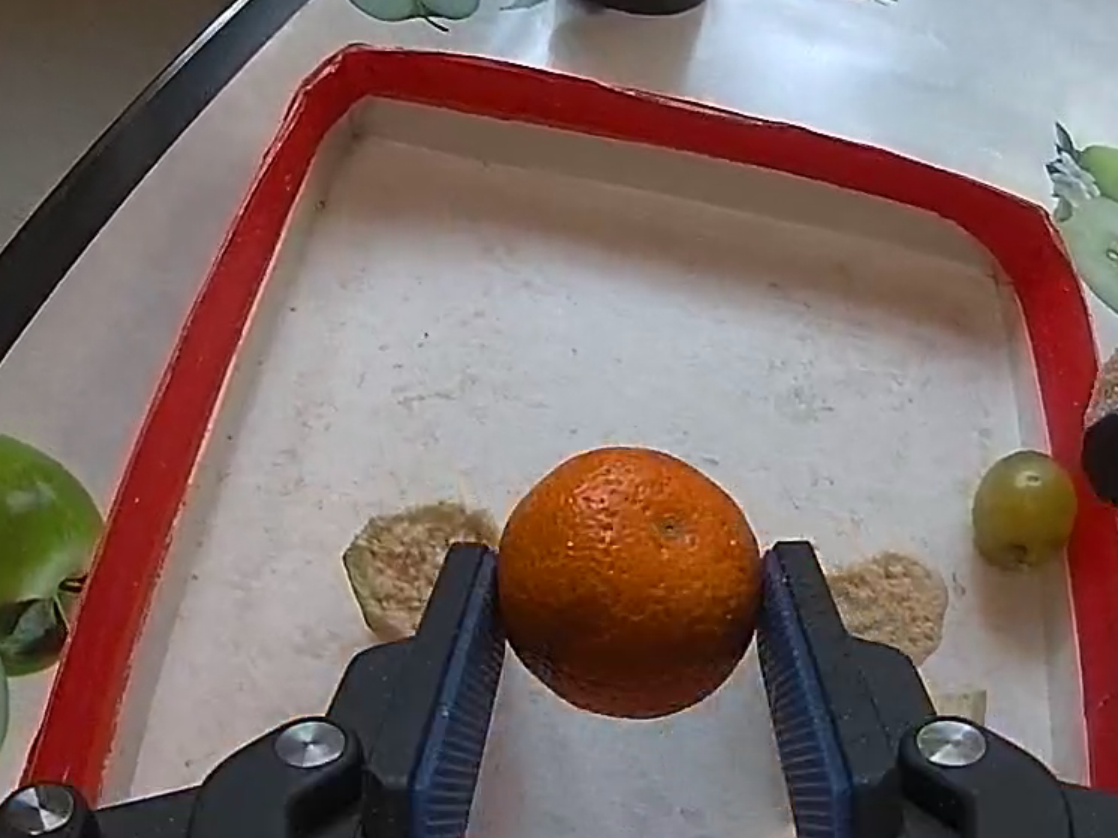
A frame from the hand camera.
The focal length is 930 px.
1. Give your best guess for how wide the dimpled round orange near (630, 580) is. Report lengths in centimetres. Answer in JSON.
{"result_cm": 3.3}
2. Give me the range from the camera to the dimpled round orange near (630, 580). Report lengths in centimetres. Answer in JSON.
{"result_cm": 10.7}
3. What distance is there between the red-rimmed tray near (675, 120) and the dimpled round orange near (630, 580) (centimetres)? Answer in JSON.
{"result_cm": 15.6}
